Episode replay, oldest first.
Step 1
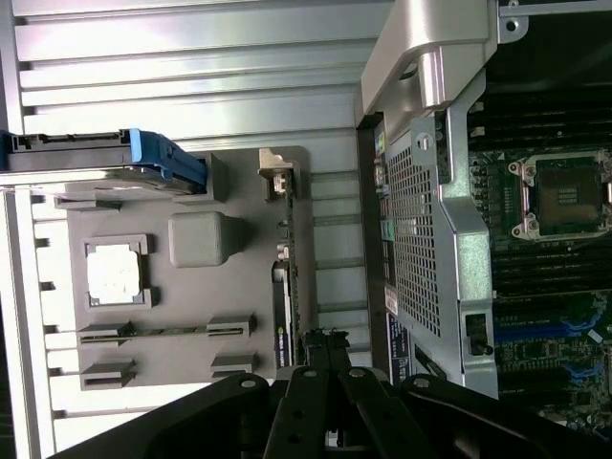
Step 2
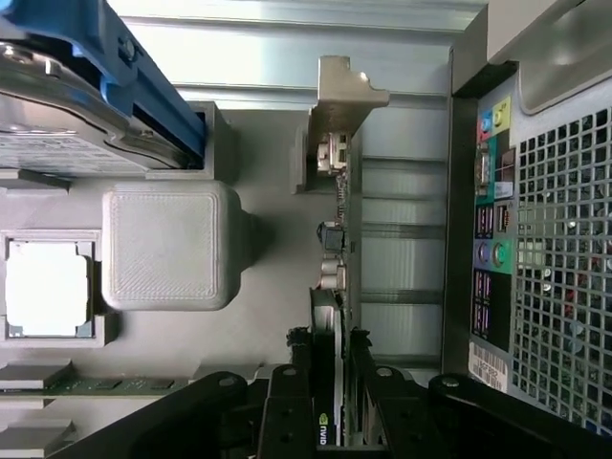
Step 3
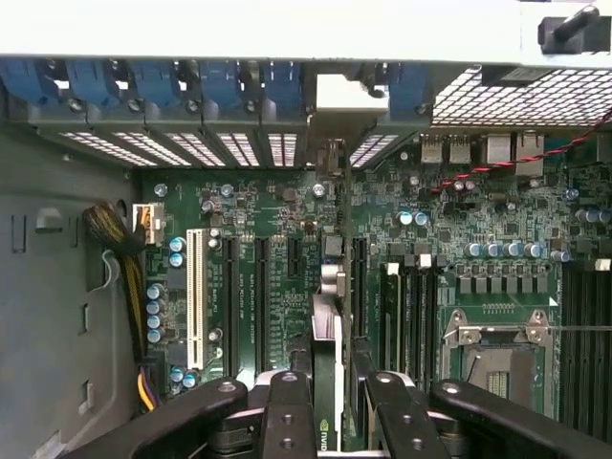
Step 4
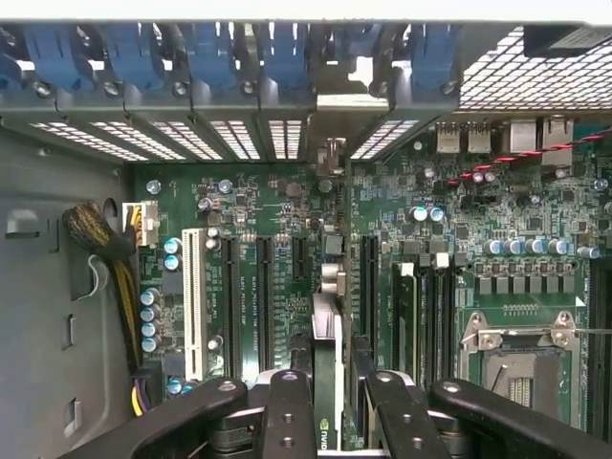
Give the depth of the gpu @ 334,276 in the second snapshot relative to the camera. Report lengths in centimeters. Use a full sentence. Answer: The gpu @ 334,276 in the second snapshot lies at roughly 15.2 centimeters from the camera.
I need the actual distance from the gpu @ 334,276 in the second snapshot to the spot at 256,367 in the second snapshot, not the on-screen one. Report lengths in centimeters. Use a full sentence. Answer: The estimated distance from the spot at 256,367 in the second snapshot to the gpu @ 334,276 in the second snapshot is 9.7 centimeters.
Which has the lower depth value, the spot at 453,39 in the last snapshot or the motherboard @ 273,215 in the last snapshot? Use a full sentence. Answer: Measured from the camera, the closer of the spot at 453,39 in the last snapshot and the motherboard @ 273,215 in the last snapshot is the spot at 453,39 in the last snapshot.
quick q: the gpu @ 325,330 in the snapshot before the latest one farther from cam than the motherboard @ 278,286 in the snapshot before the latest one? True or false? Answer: False
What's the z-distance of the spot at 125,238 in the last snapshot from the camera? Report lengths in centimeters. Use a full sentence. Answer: The range from the camera to the spot at 125,238 in the last snapshot is 16.9 centimeters.
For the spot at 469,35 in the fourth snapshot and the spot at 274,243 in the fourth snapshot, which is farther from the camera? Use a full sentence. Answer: In terms of distance to the camera, between the spot at 469,35 in the fourth snapshot and the spot at 274,243 in the fourth snapshot the larger belongs to the spot at 274,243 in the fourth snapshot.
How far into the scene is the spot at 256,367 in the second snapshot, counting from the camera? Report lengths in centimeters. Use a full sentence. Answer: The camera depth at the spot at 256,367 in the second snapshot is 21.7 centimeters.
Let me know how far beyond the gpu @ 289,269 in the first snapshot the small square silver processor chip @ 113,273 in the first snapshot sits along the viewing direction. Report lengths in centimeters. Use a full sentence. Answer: The depth gap between the gpu @ 289,269 in the first snapshot and the farther small square silver processor chip @ 113,273 in the first snapshot is 5.4 centimeters.
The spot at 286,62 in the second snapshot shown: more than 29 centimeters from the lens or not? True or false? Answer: False
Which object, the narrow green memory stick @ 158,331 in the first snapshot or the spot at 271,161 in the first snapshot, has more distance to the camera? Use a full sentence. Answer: Of the narrow green memory stick @ 158,331 in the first snapshot and the spot at 271,161 in the first snapshot, the more distant from the viewpoint is the narrow green memory stick @ 158,331 in the first snapshot.
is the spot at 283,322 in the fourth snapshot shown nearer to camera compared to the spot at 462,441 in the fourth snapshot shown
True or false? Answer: False
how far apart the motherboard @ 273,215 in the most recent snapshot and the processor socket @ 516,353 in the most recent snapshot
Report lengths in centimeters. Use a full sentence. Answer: The processor socket @ 516,353 in the most recent snapshot lies at a distance from the motherboard @ 273,215 in the most recent snapshot of about 17.1 centimeters.
